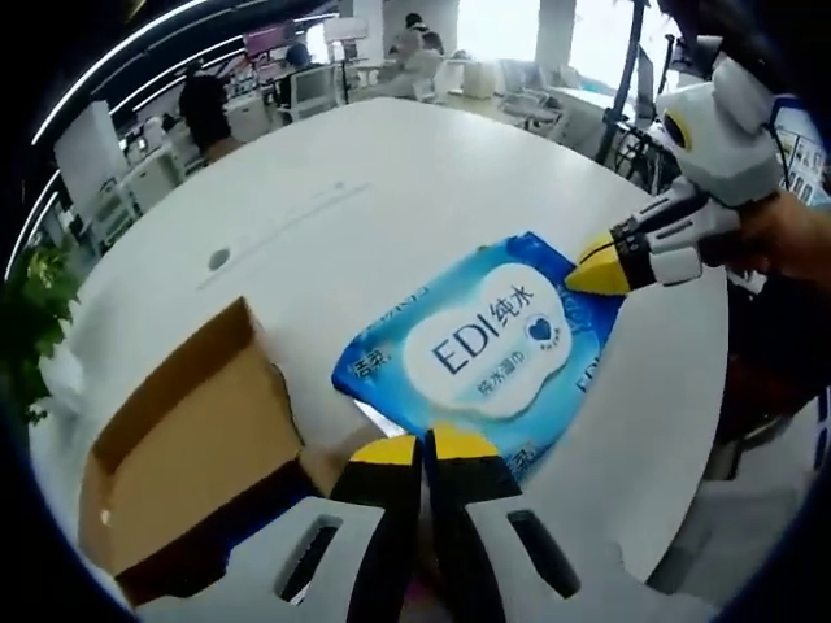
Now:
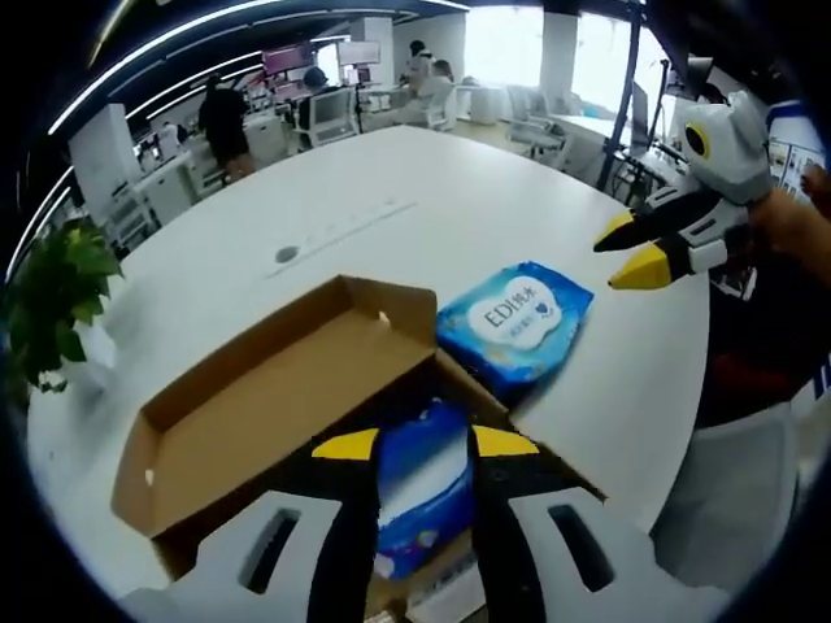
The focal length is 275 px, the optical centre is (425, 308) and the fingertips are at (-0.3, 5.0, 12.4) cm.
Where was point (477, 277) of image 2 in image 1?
[438, 266]
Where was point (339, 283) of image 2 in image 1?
[240, 308]
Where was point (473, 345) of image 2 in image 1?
[402, 409]
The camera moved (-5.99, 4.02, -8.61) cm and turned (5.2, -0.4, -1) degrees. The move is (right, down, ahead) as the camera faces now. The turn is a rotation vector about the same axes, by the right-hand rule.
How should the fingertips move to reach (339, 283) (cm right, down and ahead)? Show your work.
Same point in image 1: (240, 308)
Lens distortion: too large to triangulate
Estimated depth ≈ 28.4 cm
Right of the camera ≈ -9.3 cm
Down from the camera ≈ -2.7 cm
From the fingertips = (right, down, depth) - fingertips = (-9.3, -2.7, 28.4) - (-0.3, 5.0, 12.4) = (-9.0, -7.7, 16.0) cm
Would the fingertips close on that exact spot? no
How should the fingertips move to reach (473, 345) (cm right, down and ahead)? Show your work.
Same point in image 1: (402, 409)
Lens distortion: small
Without the rotation = (402, 409) rotated by (-5.2, 0.4, 1) degrees = (401, 438)
Shift in y = 438 - 345 = 93 px
Pixels from centre = 438 - 308 = 130 px
Depth = (focal length * move down - pixels from centre * move ahead) / shift = (275 * 4.02 - 130 * (-8.61)) / 93 = (1105.5 - (-1119.3)) / 93 = 2224.8 / 93 = 23.9 cm
Right of the camera = (x - centre x) * depth / focal length = (473 - 425) * 23.9 / 275 = 4.2 cm
Down from the camera = (y - centre y) * depth / focal length = (345 - 308) * 23.9 / 275 = 3.2 cm
From the fingertips = (right, down, depth) - fingertips = (4.2, 3.2, 23.9) - (-0.3, 5.0, 12.4) = (4.5, -1.8, 11.5) cm
Would the fingertips close on that exact spot? no
